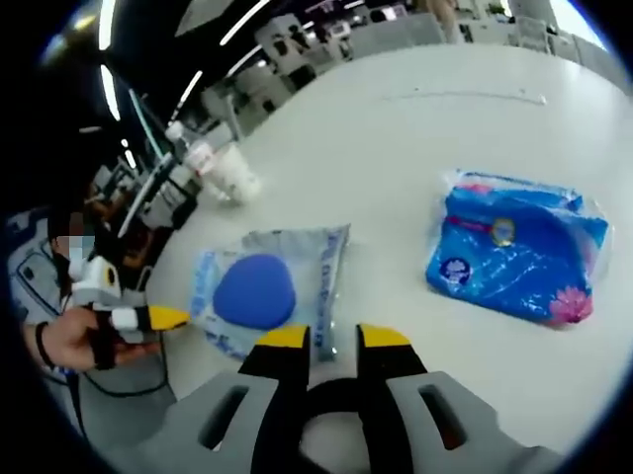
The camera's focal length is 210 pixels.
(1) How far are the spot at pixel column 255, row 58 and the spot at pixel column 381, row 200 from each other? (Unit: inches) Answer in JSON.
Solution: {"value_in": 174.6}
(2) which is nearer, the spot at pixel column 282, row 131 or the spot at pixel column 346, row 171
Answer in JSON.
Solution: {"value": "spot at pixel column 346, row 171"}
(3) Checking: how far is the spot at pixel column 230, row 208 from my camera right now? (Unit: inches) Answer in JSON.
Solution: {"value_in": 12.8}
